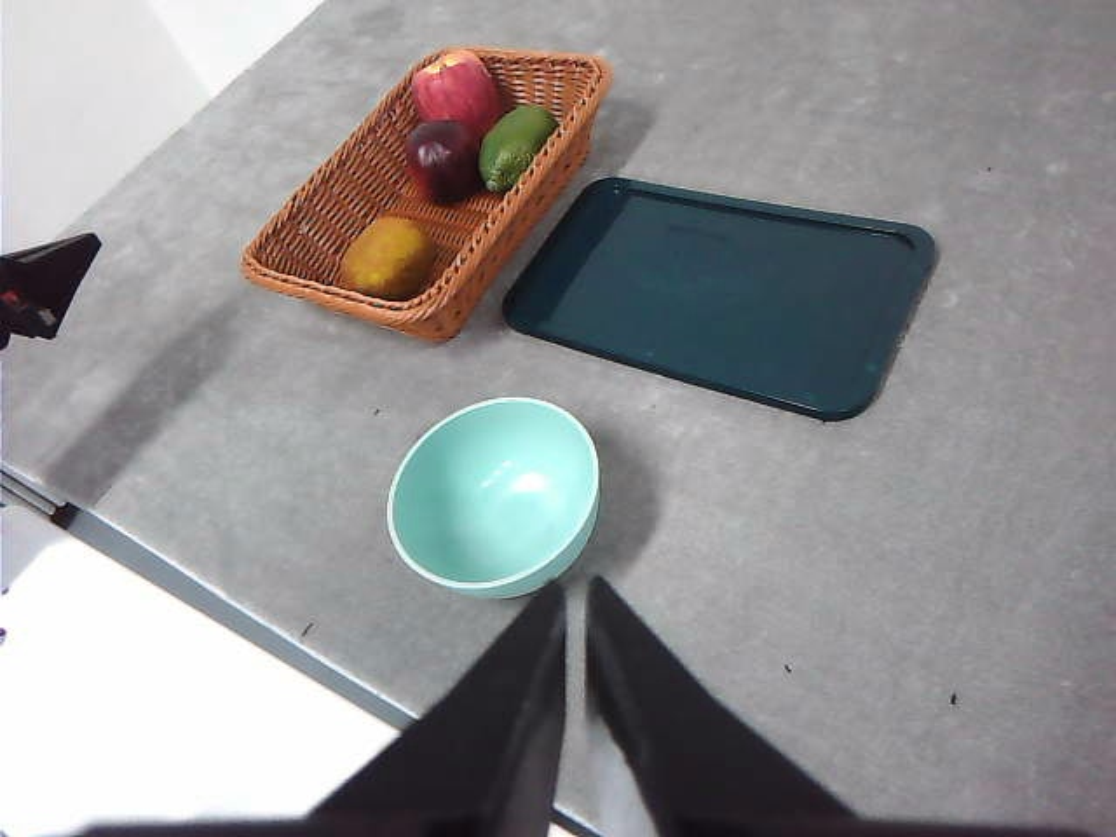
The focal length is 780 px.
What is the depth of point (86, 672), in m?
0.486
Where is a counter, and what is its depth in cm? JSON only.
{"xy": [837, 525], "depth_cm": 42.5}
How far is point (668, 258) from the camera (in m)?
0.568
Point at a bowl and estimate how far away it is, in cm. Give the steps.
Location: (492, 497)
Edge pixels: (393, 481), (597, 510)
Span in the image = sqrt((597 - 393)^2 + (510 - 481)^2) = 206 px
Real span: about 12.0 cm
Depth = focal length * real span / span in the image = 780 * 12.0 / 206 = 45.4 cm
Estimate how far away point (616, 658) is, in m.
0.095
